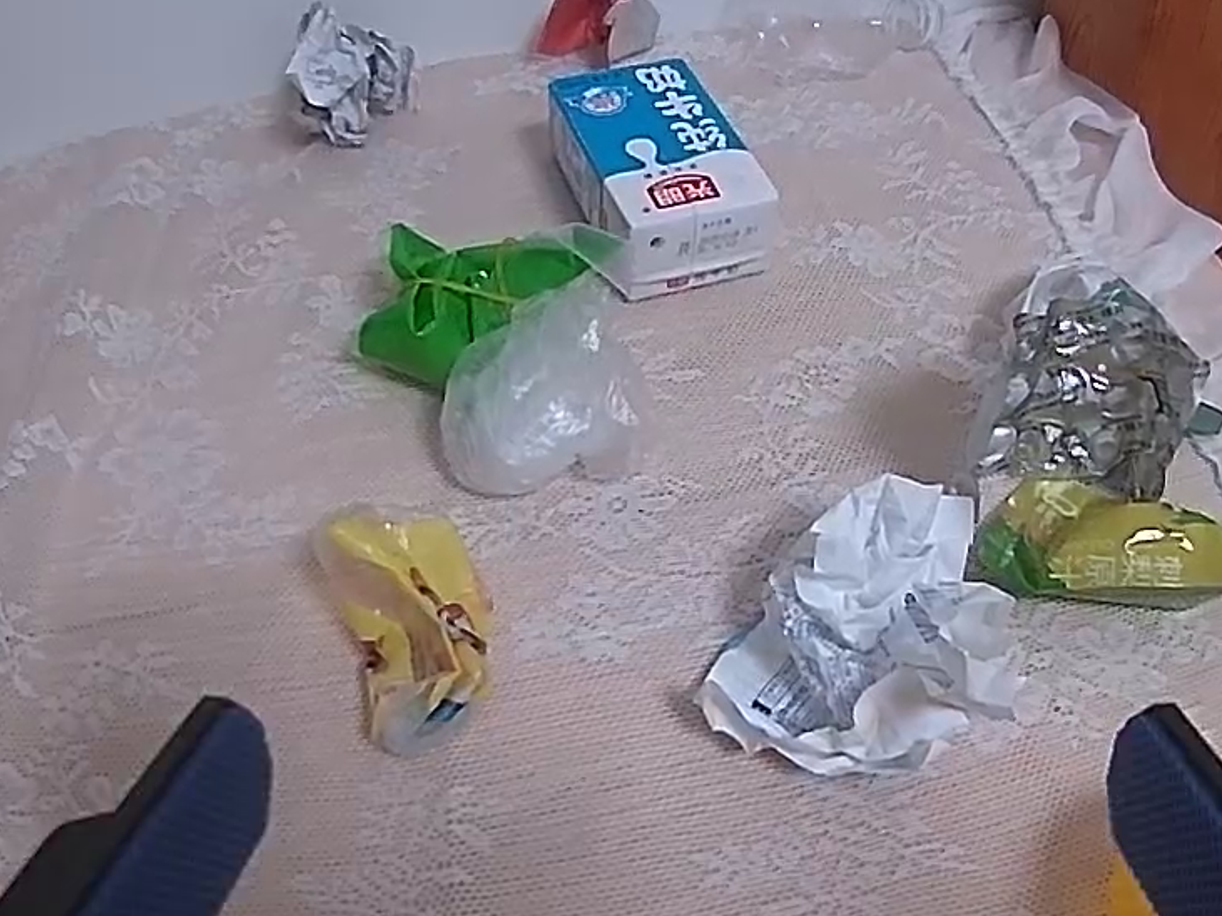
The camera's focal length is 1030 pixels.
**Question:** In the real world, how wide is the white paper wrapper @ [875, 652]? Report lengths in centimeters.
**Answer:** 7.9 cm

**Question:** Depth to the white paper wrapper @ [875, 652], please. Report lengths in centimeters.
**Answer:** 28.7 cm

